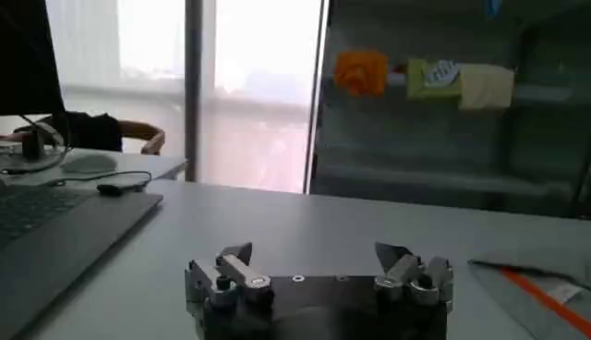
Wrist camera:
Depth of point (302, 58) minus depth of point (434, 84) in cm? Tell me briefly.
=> The range offset of point (302, 58) beyond point (434, 84) is 54.4 centimeters.
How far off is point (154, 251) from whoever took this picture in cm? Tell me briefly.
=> The z-distance from the camera to point (154, 251) is 37.1 centimeters.
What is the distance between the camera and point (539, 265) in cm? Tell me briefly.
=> The scene depth at point (539, 265) is 42.3 centimeters.
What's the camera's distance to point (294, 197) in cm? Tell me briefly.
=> The distance from the camera to point (294, 197) is 61.0 centimeters.
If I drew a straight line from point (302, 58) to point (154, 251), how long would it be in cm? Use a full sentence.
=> The segment joining point (302, 58) and point (154, 251) has a length of 146.8 centimeters.
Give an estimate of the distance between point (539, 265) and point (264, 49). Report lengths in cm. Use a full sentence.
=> The real-world distance between point (539, 265) and point (264, 49) is approximately 155.1 centimeters.
